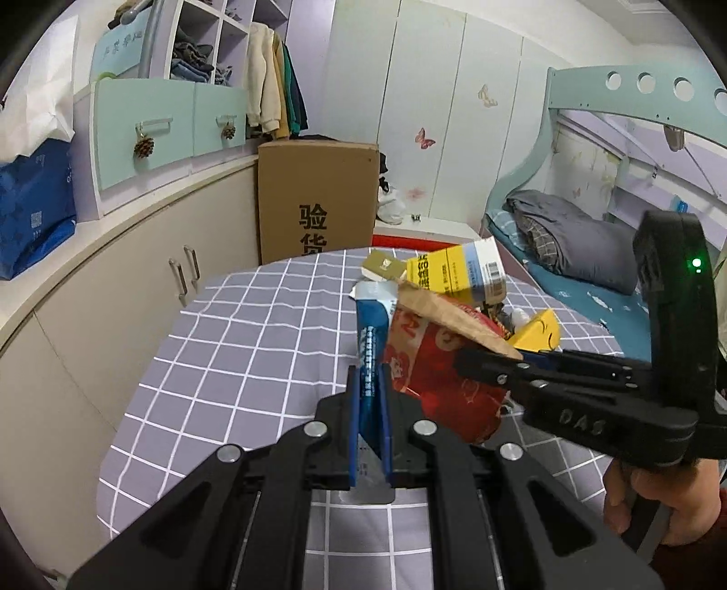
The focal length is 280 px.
- The surface at (511, 234) from the surface at (467, 232), distance?
- 0.9 ft
- how far away is the surface at (425, 376) from the surface at (495, 156)
- 5.8 ft
- What's the distance from my viewpoint to the surface at (495, 156)?
- 4.8 ft
- Give me the depth of the surface at (467, 232).
- 5.2 ft
